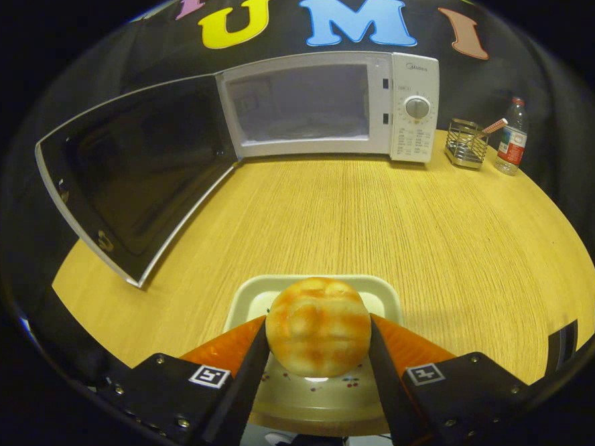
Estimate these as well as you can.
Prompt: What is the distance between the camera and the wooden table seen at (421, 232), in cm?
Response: 23.3

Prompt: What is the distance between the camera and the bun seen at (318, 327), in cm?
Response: 10.5

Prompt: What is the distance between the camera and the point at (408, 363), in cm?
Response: 7.0

